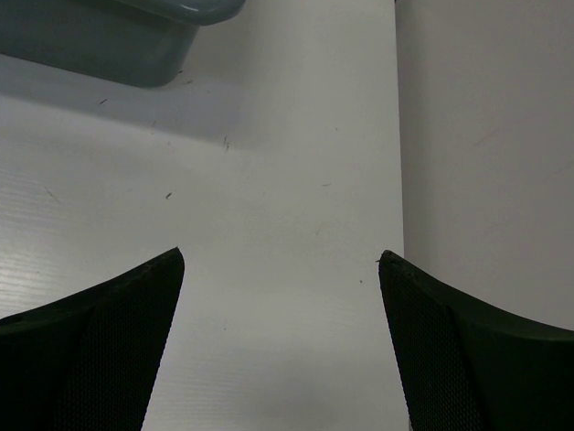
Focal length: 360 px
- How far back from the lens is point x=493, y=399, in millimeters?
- 65 mm
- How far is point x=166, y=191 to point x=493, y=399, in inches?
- 12.0 in
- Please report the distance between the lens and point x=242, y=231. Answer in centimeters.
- 34.8 cm
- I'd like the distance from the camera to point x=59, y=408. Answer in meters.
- 0.074 m
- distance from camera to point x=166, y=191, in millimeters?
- 326 mm
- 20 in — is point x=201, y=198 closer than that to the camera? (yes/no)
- yes
